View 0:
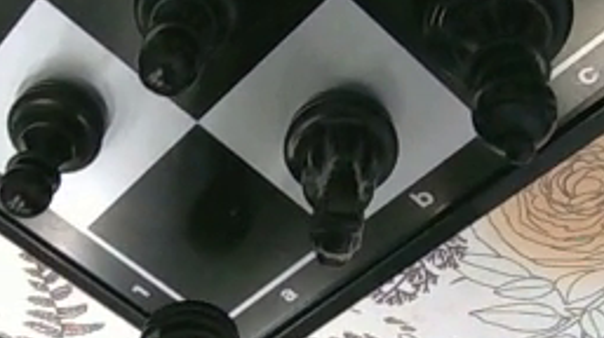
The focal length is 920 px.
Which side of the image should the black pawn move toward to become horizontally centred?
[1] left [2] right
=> 2
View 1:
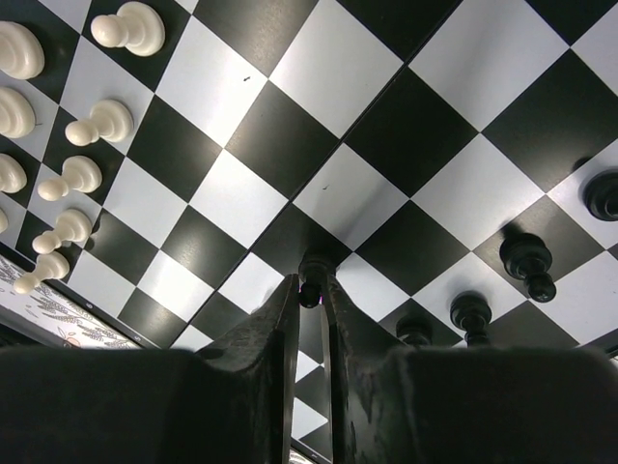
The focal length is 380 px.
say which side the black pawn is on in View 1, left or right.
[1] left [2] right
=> 2
